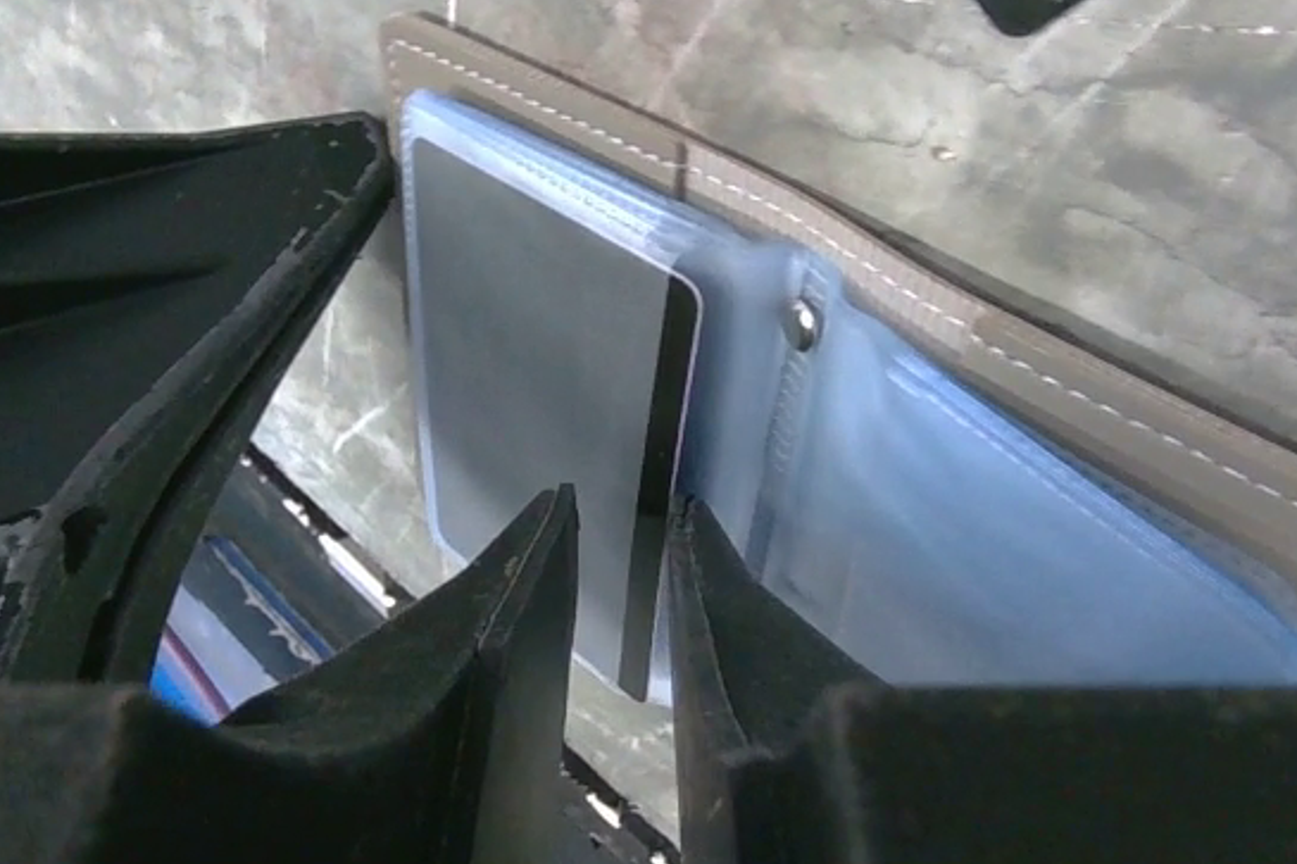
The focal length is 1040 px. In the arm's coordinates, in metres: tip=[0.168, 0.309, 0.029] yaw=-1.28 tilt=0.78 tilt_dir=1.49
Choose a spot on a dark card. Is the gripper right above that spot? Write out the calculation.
Dark card: at (546, 351)
Where the gripper would land: (633, 498)
Gap right in the image ≈ -0.016 m
Gap up in the image ≈ 0.018 m
Image right, in the arm's axes = (cos(yaw), sin(yaw)) = (cos(-1.28), sin(-1.28)) = (0.287, -0.958)
Image up, in the arm's axes = (-sin(yaw), cos(yaw)) = (0.958, 0.287)
Move = gap right · image right + gap up · image up = -0.016 · (0.287, -0.958) + 0.018 · (0.958, 0.287) = (0.013, 0.020) m
Goal = tip + move = (0.168, 0.309) + (0.013, 0.020) = (0.181, 0.329) m
Distance to move = √(0.013² + 0.020²) = 0.024 m
Lined up (within 0.02 m)? 0.024 ≥ 0.02, so no
